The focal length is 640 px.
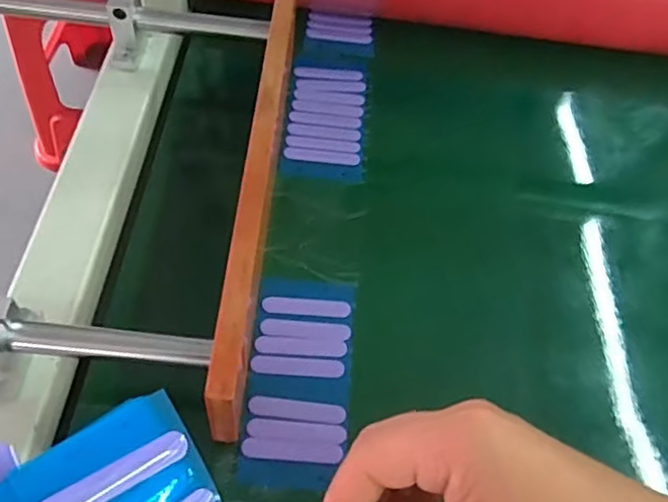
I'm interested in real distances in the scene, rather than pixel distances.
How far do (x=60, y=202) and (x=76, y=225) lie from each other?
0.018 meters

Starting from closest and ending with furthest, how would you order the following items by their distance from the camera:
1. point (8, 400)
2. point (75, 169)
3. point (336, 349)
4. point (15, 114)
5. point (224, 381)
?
point (224, 381) < point (8, 400) < point (336, 349) < point (75, 169) < point (15, 114)

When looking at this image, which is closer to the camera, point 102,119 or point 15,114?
point 102,119

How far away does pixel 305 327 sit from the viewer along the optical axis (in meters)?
0.371

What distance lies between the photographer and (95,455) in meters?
0.212

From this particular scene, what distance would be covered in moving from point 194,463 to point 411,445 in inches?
3.00

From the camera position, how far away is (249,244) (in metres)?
0.323

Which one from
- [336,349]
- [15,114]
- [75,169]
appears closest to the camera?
[336,349]

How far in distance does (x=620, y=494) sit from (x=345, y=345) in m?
0.177

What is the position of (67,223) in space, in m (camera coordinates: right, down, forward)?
(-0.159, -0.017, 0.382)

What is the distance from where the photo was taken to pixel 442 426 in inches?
8.63

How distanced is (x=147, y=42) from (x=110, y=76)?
40mm

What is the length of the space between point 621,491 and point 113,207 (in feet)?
1.027

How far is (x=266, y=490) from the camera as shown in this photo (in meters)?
0.322

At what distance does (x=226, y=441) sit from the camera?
0.328 meters

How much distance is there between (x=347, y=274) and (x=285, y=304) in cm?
4.2

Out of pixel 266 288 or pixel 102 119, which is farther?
pixel 102 119

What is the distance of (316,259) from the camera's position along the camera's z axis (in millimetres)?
395

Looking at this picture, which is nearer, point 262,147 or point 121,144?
point 262,147

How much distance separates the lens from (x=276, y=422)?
33.7cm

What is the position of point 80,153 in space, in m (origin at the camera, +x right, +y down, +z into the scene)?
(-0.161, -0.062, 0.408)

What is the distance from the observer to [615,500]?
8.36 inches

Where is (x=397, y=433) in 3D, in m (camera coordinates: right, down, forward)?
(0.022, 0.065, 0.228)
